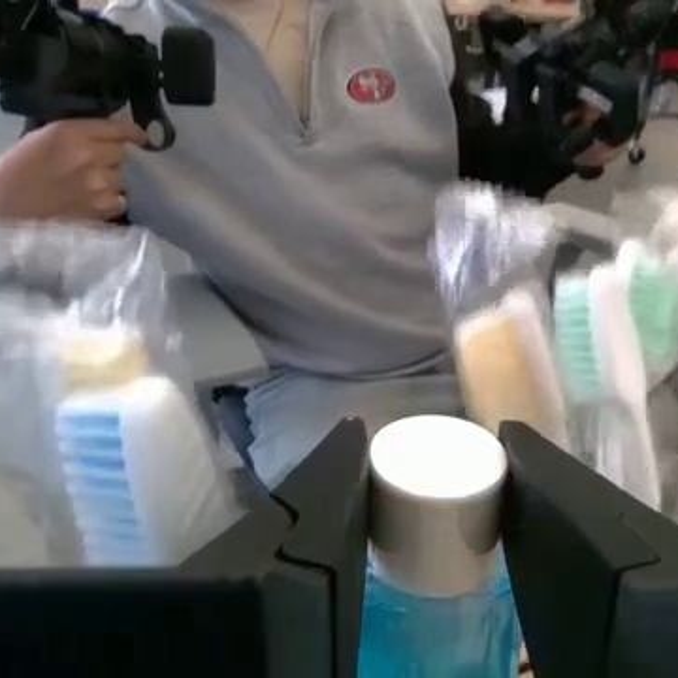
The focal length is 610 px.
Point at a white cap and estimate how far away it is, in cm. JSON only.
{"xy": [439, 464], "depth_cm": 9.1}
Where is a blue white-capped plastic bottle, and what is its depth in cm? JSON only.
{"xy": [439, 614], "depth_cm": 9.3}
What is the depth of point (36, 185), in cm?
41.5
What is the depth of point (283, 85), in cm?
62.8
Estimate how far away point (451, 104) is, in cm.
67.4
